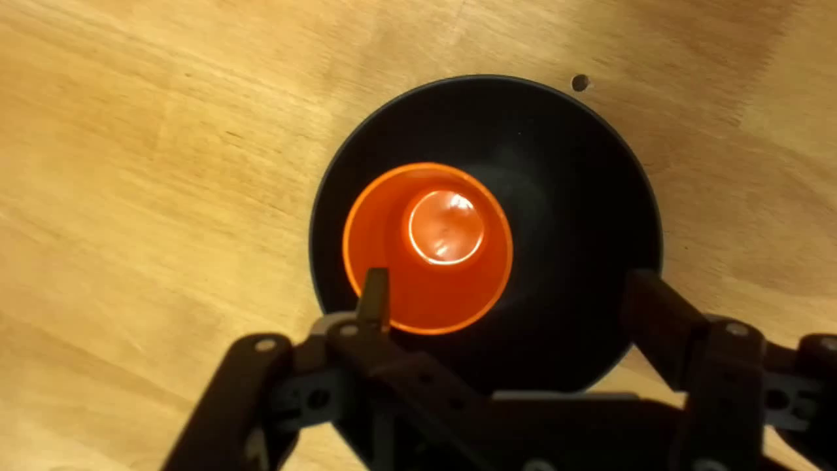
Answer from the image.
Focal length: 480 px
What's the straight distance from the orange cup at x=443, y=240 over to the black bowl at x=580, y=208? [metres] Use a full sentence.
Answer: The distance of the orange cup at x=443, y=240 from the black bowl at x=580, y=208 is about 0.082 metres.
